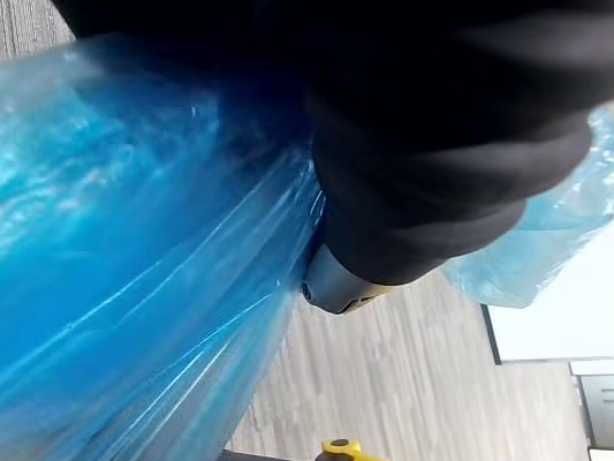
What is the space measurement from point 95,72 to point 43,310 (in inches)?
2.84

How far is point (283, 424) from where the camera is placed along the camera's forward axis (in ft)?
2.914

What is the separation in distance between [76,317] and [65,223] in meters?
0.027

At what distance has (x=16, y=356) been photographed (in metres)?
0.091

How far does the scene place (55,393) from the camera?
0.097m

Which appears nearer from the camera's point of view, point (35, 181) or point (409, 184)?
point (409, 184)

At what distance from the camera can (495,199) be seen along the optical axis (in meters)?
0.069

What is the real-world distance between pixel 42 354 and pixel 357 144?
100mm

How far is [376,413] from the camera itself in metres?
1.175

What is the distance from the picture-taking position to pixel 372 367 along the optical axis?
1229 mm

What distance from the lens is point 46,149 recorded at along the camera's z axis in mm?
100

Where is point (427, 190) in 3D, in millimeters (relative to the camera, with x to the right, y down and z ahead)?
(24, -8, 69)

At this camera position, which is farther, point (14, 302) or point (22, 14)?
point (22, 14)

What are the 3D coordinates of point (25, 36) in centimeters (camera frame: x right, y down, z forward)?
(-50.3, -34.6, 63.0)

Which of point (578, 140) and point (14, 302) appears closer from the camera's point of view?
point (578, 140)

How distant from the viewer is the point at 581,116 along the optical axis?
6.2 cm

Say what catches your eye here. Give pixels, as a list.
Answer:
- blue film [98, 248]

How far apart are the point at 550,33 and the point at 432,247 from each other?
0.151 feet
